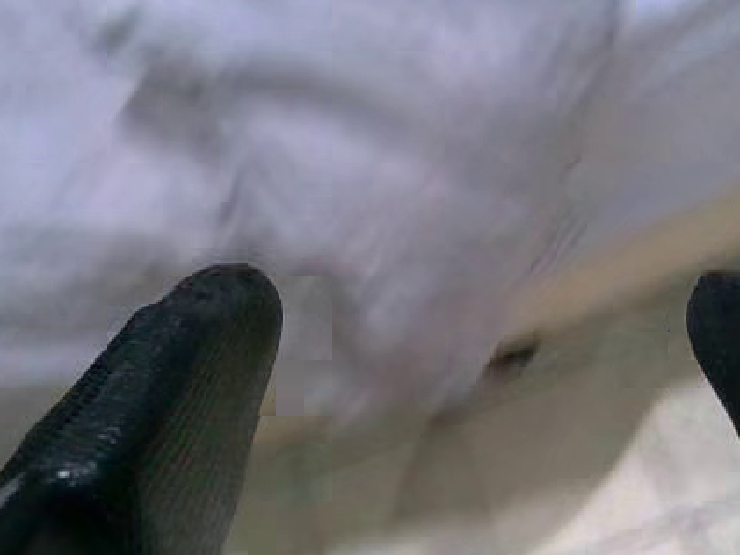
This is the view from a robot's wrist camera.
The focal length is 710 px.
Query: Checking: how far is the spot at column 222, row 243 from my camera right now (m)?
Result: Approximately 0.400 m
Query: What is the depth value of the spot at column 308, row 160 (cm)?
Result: Approximately 36.3 cm
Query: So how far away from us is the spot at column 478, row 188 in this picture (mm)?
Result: Approximately 378 mm
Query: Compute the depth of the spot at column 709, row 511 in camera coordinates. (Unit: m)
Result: Approximately 0.659 m
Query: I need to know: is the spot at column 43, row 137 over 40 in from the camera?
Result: Nope
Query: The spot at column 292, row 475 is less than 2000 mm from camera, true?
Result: Yep
